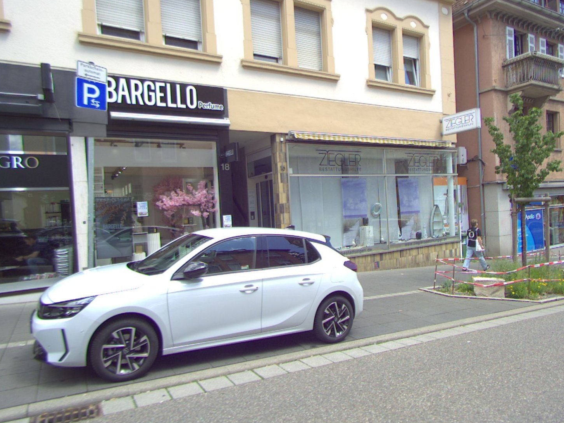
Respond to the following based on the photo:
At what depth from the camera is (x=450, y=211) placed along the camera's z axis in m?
13.6

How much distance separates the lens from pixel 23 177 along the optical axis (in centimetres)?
724

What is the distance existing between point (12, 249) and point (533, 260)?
12513mm

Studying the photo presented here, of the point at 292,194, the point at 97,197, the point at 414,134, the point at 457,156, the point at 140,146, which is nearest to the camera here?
the point at 97,197

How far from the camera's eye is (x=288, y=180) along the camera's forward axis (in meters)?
10.9

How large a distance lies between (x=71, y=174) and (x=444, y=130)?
11139 mm

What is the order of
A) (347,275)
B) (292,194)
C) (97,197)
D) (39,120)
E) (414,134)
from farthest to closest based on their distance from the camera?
(414,134) > (292,194) > (97,197) > (39,120) > (347,275)

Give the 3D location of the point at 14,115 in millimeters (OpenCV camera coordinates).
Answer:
(-4962, -1706, 7200)

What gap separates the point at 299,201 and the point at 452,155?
6.28 meters

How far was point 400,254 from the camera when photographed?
12.2 meters

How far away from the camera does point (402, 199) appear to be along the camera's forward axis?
13.0 meters

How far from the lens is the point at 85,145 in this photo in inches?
305

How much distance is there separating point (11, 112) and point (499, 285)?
399 inches

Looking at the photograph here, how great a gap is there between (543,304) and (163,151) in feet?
27.0

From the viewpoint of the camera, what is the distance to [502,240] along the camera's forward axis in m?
14.9

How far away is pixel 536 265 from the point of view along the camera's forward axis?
881 cm

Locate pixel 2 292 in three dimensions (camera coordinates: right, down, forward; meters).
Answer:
(-5.78, 1.60, 7.97)

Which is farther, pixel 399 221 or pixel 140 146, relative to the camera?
pixel 399 221

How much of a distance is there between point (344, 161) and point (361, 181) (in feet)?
2.79

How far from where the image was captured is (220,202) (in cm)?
926

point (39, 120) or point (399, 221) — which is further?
point (399, 221)

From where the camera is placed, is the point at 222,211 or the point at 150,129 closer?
the point at 150,129

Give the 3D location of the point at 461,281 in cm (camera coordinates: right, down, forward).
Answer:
(399, 149, 841)
